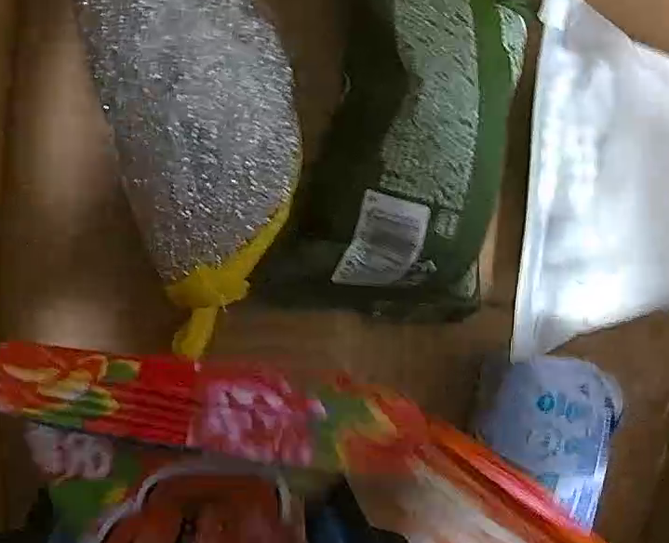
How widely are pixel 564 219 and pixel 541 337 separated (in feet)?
0.127

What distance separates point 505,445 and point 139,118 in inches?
5.95

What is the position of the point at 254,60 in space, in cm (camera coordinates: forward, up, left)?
(12.9, 5.1, 1.7)

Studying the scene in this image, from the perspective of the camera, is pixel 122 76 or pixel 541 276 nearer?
pixel 122 76

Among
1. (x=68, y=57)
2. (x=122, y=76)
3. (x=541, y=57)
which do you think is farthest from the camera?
(x=541, y=57)

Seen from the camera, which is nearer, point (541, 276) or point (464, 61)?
point (464, 61)

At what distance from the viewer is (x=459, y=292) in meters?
0.172

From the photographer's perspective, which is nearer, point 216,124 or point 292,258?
point 216,124

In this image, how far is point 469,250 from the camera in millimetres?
156

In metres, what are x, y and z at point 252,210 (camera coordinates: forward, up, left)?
(0.128, 0.014, 0.018)

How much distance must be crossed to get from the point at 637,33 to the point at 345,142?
15.1cm

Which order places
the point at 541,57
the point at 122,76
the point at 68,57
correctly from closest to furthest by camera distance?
the point at 122,76
the point at 68,57
the point at 541,57

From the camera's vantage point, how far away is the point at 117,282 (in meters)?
0.157

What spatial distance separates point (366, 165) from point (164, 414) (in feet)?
0.277

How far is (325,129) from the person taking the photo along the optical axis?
170mm

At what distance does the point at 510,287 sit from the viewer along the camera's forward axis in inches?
7.97

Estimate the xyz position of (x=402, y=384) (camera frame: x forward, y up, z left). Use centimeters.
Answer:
(19.5, -3.8, -2.4)

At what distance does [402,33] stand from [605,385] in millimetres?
136

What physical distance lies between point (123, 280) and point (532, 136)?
13.4cm

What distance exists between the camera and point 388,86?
13.6 cm

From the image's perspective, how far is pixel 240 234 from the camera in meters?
0.128

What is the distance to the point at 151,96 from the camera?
0.121 meters

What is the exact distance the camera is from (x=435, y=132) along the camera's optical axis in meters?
0.139
